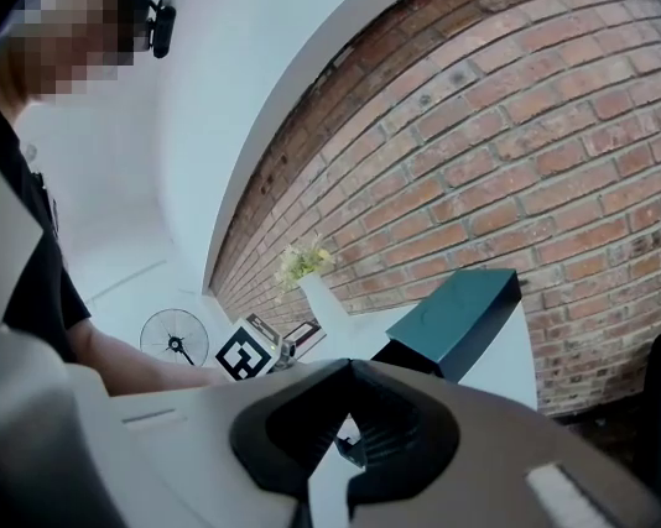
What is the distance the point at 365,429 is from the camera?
84mm

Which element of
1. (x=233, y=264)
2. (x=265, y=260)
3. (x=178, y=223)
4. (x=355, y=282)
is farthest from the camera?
(x=178, y=223)

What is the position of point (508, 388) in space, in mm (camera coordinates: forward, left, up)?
(150, -228, -164)

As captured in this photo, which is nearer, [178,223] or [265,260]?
[265,260]

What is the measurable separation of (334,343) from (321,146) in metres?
0.61

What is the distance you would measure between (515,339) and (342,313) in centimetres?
45.2

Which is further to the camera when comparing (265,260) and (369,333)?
(265,260)

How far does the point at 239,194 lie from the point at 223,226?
11.93 inches

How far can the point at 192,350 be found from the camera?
1.86 metres

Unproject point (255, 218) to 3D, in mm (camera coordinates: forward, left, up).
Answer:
(894, 373, 227)

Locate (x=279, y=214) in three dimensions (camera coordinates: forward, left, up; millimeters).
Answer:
(758, 214, 205)

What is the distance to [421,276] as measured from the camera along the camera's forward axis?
47.2cm

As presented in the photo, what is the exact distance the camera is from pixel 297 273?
543 millimetres

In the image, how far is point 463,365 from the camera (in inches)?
8.49

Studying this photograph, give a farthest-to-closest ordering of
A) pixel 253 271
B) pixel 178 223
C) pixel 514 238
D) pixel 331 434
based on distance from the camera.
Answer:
pixel 178 223 > pixel 253 271 > pixel 514 238 > pixel 331 434

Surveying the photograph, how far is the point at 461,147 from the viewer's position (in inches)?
11.67

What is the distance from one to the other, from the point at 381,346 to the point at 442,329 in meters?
0.22

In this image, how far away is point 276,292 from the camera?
1.08 m

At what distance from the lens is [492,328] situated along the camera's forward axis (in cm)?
23.0

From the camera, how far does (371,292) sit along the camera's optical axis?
0.61 m

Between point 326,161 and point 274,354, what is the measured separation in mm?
521

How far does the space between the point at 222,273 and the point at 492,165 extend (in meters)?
2.02

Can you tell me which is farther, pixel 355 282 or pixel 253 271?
pixel 253 271
